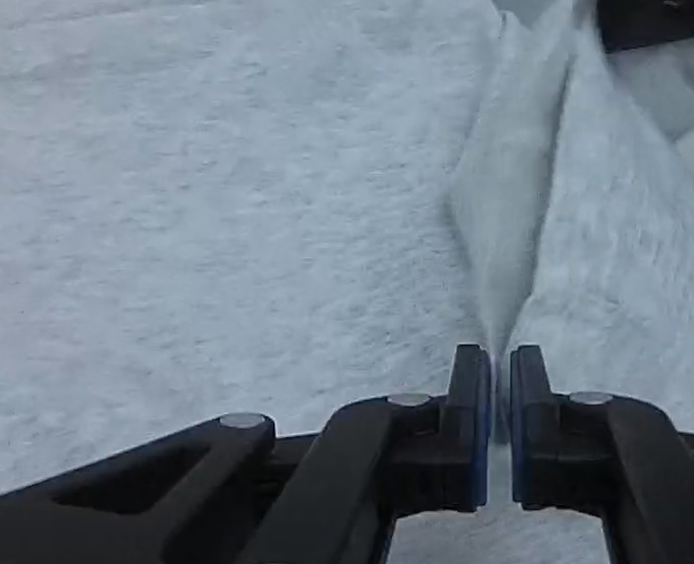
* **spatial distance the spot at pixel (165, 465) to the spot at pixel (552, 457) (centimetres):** 5
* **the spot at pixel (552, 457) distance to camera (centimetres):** 10
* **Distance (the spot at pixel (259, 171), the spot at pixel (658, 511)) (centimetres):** 17
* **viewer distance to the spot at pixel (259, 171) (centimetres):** 22
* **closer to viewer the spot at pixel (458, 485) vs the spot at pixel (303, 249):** spot at pixel (458, 485)
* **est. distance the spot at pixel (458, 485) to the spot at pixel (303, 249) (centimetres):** 12
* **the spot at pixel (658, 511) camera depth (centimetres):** 7
